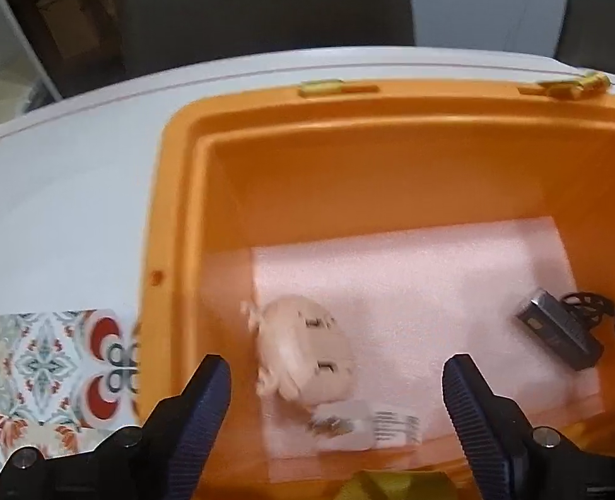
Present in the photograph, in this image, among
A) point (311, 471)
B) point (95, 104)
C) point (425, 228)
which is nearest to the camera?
point (311, 471)

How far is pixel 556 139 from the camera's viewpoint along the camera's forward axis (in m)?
0.197

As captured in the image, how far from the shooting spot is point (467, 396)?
9.1 cm

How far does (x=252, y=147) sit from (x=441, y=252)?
0.543ft

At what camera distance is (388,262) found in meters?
0.282

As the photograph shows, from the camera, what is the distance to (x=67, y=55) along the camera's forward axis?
83.4 centimetres

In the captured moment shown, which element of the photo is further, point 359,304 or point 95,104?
point 95,104

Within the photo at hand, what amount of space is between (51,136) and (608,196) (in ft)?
1.892

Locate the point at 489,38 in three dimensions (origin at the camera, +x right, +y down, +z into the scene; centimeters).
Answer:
(43.6, -52.7, 77.9)

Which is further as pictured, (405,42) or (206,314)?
(405,42)

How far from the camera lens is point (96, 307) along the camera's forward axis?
296mm

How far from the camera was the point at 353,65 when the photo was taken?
402 mm

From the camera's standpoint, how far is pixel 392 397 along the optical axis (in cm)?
24.3

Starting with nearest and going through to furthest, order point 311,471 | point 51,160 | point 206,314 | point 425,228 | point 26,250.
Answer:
1. point 206,314
2. point 311,471
3. point 425,228
4. point 26,250
5. point 51,160

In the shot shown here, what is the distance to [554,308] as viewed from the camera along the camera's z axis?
22.5 centimetres

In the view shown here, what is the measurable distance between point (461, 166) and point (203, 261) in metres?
0.160

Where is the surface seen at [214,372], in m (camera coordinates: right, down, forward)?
(-0.027, 0.035, 0.106)

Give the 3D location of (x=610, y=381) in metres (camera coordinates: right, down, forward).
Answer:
(0.222, 0.096, 0.209)

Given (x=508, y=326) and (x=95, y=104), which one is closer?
(x=508, y=326)

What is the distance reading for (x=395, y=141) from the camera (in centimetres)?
20.0

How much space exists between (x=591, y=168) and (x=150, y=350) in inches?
11.39

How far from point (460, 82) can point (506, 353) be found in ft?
0.616

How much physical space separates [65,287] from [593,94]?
0.437 meters
